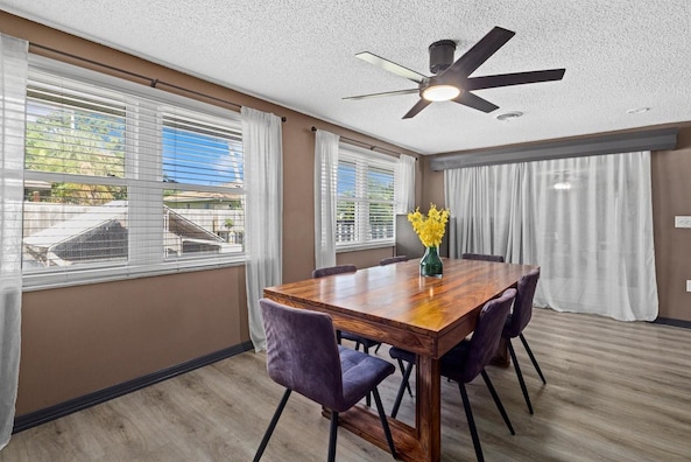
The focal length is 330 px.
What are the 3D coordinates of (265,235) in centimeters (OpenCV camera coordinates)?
(-75, 4, 312)

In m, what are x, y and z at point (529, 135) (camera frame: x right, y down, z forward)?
(2.47, -1.27, 4.32)

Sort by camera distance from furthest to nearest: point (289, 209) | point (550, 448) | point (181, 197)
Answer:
point (289, 209) > point (181, 197) > point (550, 448)

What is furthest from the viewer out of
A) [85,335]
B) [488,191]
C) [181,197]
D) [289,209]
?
[488,191]

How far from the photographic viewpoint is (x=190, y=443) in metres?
1.85

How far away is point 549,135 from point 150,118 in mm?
4583

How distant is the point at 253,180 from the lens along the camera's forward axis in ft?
9.93

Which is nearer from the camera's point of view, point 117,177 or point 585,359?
point 117,177

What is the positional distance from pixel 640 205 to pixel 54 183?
5.61m

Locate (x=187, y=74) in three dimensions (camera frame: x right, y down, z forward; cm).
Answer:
(-126, -125, 265)

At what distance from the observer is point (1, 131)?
185 cm

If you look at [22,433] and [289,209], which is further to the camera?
[289,209]

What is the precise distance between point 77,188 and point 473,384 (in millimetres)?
3047

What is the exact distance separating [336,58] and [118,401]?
109 inches

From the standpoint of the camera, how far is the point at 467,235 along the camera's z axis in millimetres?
5169

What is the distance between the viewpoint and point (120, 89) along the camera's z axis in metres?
2.31

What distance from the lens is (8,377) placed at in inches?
73.8

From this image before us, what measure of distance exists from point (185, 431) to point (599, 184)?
16.4ft

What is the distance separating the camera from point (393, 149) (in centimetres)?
492

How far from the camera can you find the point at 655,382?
2445 mm

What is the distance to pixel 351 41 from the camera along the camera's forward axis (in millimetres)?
2099

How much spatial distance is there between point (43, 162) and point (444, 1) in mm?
2513

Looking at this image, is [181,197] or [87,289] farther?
[181,197]
